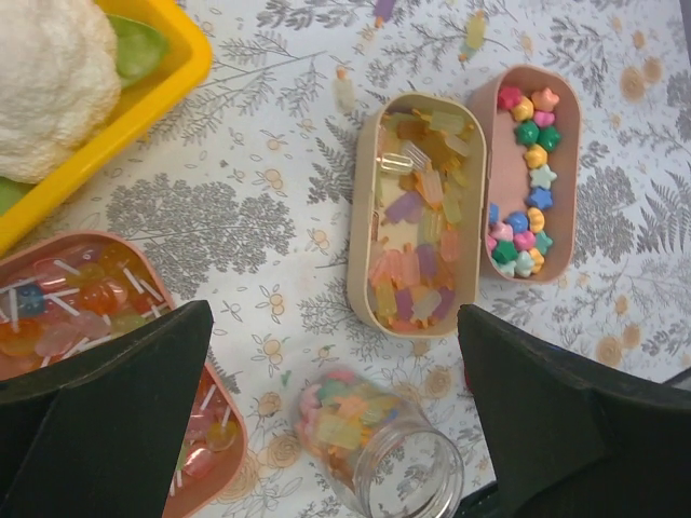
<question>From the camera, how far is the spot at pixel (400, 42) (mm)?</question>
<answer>368 mm</answer>
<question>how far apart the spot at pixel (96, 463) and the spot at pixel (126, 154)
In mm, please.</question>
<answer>259 mm</answer>
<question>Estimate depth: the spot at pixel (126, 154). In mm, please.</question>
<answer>291 mm</answer>
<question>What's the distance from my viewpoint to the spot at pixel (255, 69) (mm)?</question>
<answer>323 mm</answer>
